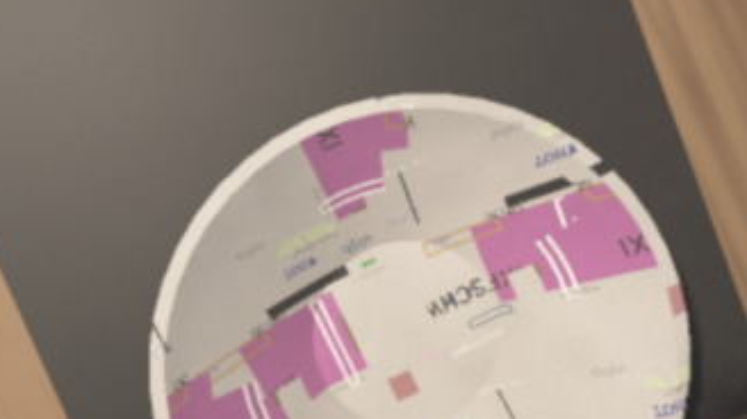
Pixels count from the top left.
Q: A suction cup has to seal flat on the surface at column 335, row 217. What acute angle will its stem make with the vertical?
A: 45 degrees
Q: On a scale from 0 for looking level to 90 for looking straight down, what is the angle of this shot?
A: 84 degrees
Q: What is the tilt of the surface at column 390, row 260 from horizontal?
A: 0 degrees
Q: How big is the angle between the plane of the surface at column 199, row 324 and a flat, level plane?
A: 48 degrees
